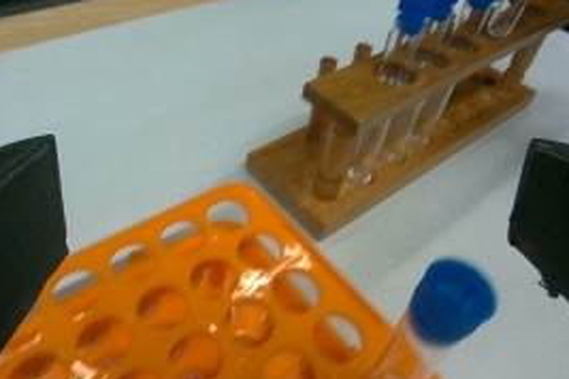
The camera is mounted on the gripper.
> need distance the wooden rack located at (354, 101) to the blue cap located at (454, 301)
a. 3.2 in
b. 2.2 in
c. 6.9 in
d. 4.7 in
d
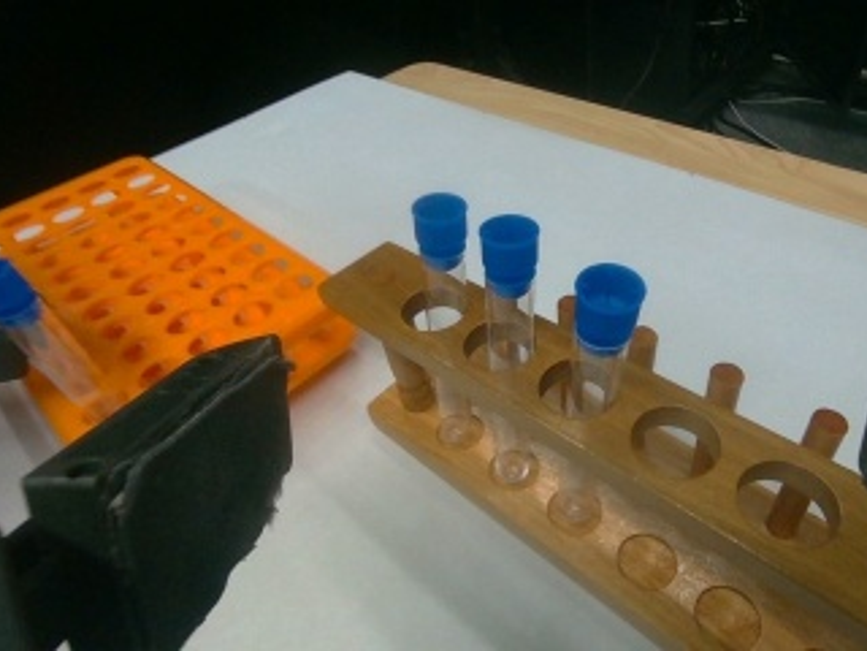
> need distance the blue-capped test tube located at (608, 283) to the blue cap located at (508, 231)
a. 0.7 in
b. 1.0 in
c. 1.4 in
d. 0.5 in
c
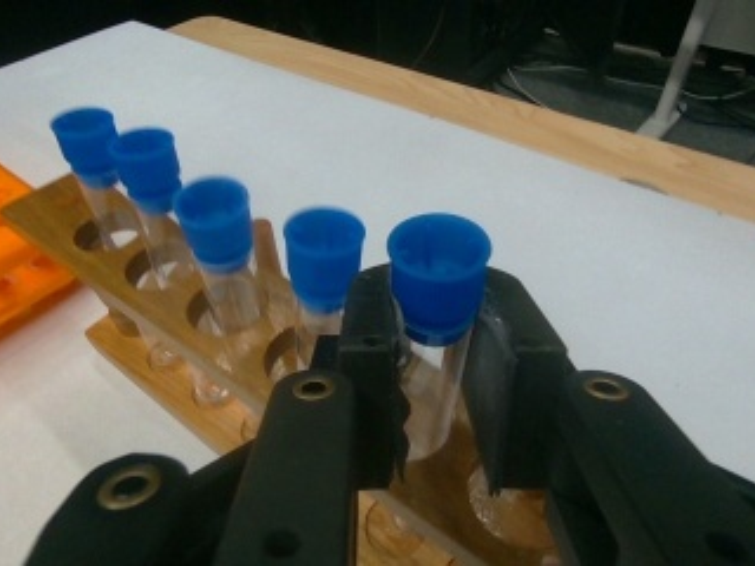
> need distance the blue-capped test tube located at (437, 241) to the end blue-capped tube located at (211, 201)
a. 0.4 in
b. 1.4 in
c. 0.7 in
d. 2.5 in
d
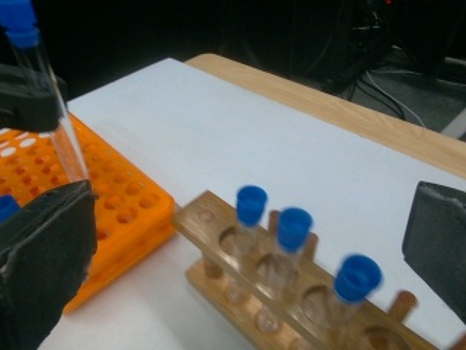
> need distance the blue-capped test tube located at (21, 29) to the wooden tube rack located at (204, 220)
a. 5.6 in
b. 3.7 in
a
